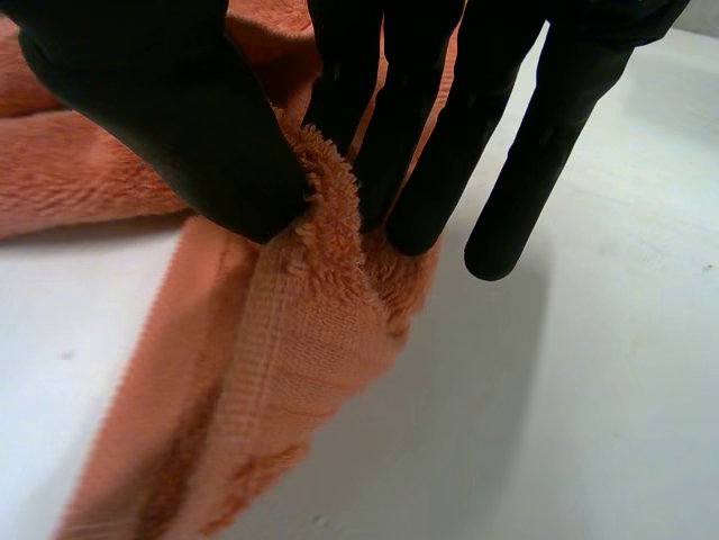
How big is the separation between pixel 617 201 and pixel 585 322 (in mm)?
92

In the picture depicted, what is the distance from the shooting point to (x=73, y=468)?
0.10m

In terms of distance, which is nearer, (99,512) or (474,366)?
(99,512)

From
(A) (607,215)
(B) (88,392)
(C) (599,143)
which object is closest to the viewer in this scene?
(B) (88,392)

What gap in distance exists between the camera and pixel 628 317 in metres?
0.15

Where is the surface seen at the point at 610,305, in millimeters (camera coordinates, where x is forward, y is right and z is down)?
(154, 89, 14)

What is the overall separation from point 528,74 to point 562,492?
0.31 metres

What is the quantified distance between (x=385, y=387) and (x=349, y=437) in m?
0.02

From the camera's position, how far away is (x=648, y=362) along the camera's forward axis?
0.14 meters

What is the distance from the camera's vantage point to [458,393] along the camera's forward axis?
12.0 centimetres

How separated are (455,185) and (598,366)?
70mm

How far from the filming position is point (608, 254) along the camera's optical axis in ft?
0.58

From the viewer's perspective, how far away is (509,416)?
116mm

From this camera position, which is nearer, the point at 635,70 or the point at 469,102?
the point at 469,102

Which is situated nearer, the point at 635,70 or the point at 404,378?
the point at 404,378

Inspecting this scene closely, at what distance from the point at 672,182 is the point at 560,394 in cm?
17.3

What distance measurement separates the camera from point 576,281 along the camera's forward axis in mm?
161

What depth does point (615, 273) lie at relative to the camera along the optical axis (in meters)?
0.17

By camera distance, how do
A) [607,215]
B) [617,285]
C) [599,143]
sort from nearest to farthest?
[617,285]
[607,215]
[599,143]

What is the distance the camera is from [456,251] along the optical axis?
0.540ft

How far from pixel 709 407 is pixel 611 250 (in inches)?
2.77

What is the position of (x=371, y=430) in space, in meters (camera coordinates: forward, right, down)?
(0.109, 0.004, 0.040)

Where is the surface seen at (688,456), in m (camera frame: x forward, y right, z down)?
(0.115, 0.087, 0.050)
